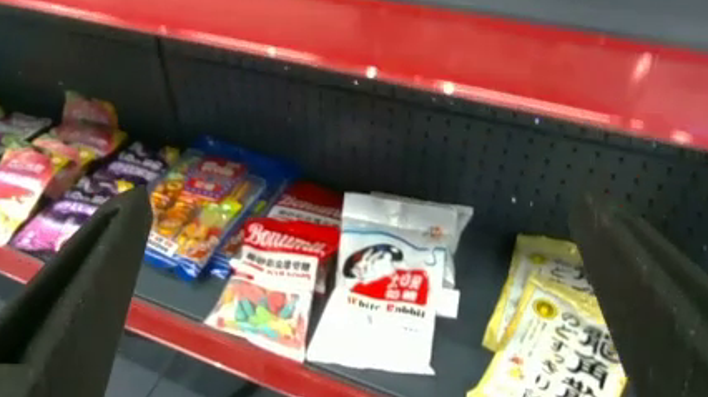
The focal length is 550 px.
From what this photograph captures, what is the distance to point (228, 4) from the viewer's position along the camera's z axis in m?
0.328

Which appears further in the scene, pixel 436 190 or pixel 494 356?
pixel 436 190

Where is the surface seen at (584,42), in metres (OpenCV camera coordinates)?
(0.108, -0.073, 0.269)

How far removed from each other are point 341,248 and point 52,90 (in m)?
0.632

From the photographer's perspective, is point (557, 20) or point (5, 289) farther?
point (5, 289)

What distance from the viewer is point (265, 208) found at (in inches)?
29.90

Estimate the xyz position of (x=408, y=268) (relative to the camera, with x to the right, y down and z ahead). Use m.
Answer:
(0.063, 0.083, 0.644)

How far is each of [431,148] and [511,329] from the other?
0.816 ft

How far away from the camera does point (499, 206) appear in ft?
2.447

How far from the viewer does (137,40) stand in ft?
2.583

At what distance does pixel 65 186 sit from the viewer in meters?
0.803

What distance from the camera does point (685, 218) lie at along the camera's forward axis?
66.1 centimetres

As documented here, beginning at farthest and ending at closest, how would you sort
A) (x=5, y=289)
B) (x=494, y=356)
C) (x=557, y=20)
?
(x=5, y=289) > (x=494, y=356) > (x=557, y=20)

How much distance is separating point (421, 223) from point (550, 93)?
417mm

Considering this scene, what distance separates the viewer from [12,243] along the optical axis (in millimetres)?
722

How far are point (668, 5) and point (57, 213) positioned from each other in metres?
0.746

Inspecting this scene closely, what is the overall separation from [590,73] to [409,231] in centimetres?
42.1

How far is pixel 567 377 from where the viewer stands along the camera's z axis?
57.3cm

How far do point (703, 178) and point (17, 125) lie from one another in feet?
3.363

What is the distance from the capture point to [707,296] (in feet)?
0.307

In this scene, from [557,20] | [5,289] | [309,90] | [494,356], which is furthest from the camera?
[5,289]

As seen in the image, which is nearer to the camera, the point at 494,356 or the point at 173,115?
the point at 494,356

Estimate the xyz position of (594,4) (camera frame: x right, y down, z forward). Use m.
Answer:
(0.121, -0.098, 0.291)
